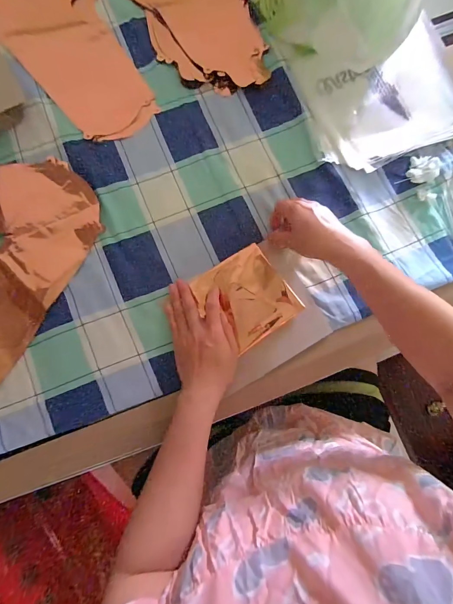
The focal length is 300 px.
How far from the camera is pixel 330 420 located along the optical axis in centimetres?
49.1

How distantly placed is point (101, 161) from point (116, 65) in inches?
6.59

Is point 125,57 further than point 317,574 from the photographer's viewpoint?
Yes

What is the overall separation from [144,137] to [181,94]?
0.09 metres

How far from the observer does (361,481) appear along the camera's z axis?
0.30 metres

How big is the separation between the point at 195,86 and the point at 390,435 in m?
0.66

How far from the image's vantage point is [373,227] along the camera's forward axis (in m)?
0.44

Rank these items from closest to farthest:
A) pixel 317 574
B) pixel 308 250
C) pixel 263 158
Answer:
1. pixel 317 574
2. pixel 308 250
3. pixel 263 158

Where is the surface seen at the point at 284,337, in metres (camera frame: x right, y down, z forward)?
(0.083, 0.049, 0.419)

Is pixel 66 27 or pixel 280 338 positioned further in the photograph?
pixel 66 27

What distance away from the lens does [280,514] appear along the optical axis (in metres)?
0.31

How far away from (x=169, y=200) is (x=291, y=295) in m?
0.23

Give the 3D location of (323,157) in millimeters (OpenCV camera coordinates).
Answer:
(151, -222, 454)

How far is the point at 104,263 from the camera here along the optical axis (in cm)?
44.4

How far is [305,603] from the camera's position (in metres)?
0.22

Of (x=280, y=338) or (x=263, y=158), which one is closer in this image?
(x=280, y=338)

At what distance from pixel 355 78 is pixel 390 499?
1.995 feet

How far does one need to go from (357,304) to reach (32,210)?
19.67 inches

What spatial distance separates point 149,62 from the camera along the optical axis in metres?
0.49

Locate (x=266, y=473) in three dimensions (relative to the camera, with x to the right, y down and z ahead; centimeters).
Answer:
(5.3, 22.0, 39.0)

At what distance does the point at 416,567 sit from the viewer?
206 mm

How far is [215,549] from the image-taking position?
0.941 feet

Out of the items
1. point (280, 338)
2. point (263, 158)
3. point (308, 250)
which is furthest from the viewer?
point (263, 158)
